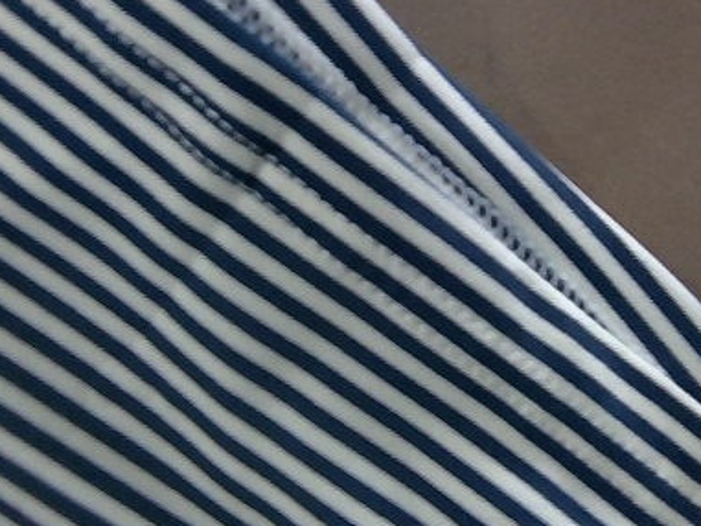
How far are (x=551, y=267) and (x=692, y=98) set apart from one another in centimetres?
3.9

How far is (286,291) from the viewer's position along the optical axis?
0.143 meters

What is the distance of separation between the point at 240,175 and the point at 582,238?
5.8 cm

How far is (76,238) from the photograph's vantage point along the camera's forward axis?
14.8cm

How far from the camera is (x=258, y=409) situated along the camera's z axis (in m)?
0.144

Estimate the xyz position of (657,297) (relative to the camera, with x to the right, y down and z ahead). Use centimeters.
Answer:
(5.2, 0.6, 13.9)

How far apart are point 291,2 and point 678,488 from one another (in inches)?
4.06

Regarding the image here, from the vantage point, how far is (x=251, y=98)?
141 millimetres

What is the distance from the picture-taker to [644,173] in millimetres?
144

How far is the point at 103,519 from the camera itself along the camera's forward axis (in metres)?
0.149

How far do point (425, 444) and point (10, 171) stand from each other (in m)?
0.083

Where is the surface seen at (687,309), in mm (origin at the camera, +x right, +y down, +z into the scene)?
(57, 8, 139)

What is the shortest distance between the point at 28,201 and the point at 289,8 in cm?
5.4

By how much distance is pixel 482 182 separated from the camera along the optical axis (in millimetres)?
140

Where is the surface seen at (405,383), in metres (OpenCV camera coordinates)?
(0.009, 0.020, 0.142)

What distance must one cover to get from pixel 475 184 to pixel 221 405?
5.6cm

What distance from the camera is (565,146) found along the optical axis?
0.474 ft

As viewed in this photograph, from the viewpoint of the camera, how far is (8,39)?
0.480 feet
